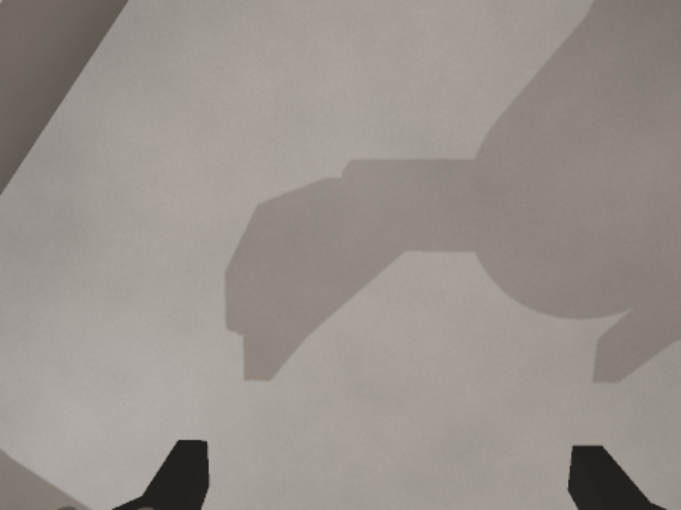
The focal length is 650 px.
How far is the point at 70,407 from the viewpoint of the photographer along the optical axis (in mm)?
184

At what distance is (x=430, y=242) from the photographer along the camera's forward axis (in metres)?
0.172

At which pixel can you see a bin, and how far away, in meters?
[354,255], 0.173 meters

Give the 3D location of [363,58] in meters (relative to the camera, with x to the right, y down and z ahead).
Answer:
(0.006, -0.048, 0.161)

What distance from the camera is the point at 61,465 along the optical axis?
0.619 ft

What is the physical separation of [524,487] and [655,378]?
0.158ft

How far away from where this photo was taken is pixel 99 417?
7.28 inches

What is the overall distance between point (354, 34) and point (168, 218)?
6.7cm

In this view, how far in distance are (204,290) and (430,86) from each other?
7.9 centimetres

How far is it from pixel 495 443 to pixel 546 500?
24mm

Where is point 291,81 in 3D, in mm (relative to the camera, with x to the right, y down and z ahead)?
(-12, -43, 163)

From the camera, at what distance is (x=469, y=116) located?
16.4cm

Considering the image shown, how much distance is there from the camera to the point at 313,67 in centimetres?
16.2

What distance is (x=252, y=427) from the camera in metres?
0.185

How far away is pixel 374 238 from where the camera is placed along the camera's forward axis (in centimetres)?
17.2
